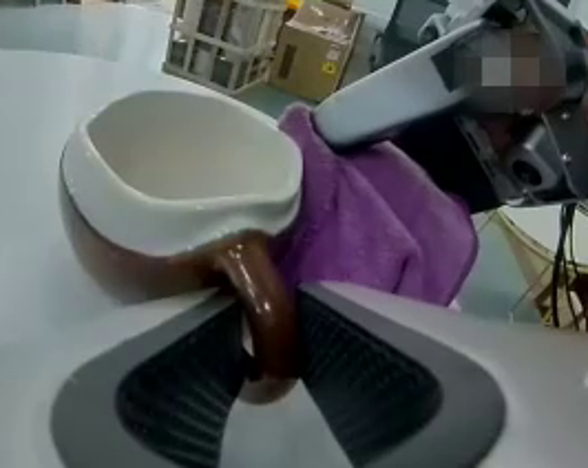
| point (463, 73)-point (237, 91) closer to camera | Point (463, 73). |
| shallower of point (279, 62) and the cloth located at (381, 213) | The cloth located at (381, 213). |
| point (67, 118) depth estimate | 20.8 cm. |
| viewer distance to point (456, 38) | 12.7 cm. |
| point (21, 270) z distance from camera | 13.3 cm. |
